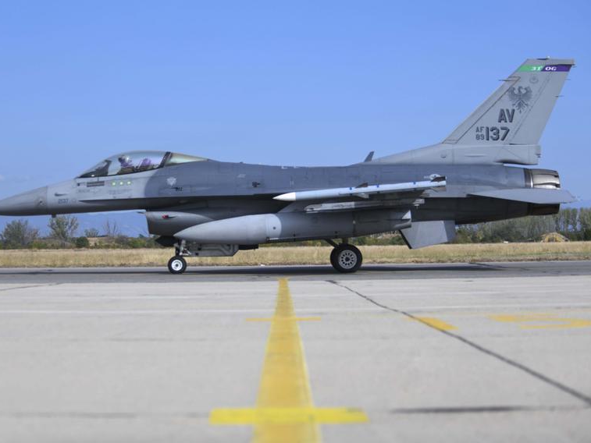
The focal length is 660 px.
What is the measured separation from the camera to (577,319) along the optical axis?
6674 millimetres

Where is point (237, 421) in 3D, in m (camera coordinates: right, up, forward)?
(-0.29, -1.00, 3.30)

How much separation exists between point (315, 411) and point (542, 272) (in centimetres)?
1424

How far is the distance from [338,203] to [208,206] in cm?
356

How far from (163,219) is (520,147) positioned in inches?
403

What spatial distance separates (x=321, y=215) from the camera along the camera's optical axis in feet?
57.0

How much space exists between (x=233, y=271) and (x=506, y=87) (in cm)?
939

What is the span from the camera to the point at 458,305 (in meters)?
8.05

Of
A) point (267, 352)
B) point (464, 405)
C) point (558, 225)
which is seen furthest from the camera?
point (558, 225)

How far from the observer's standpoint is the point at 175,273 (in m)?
17.8

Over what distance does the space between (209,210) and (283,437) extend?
15061mm

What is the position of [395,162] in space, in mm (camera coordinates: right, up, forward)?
(2799, 1653, 18620)

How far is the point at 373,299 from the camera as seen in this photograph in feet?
29.6

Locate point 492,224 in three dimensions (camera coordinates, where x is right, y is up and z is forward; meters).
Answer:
(20.45, -0.29, 69.37)

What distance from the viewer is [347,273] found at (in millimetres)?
17328

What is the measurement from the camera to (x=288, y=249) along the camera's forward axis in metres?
35.9

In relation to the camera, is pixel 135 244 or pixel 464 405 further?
pixel 135 244

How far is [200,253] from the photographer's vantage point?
17590mm

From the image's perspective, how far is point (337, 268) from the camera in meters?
17.7

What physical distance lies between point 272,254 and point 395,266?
31.6 ft

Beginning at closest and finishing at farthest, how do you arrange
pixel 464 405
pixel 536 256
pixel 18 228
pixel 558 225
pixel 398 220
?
pixel 464 405, pixel 398 220, pixel 536 256, pixel 18 228, pixel 558 225

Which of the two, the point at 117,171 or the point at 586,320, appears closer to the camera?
the point at 586,320

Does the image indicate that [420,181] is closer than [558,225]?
Yes
